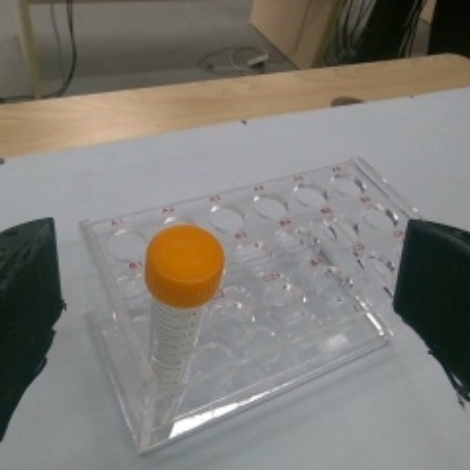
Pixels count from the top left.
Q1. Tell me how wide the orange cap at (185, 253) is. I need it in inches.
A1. About 0.8 in.

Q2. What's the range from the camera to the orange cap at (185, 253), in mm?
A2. About 112 mm.

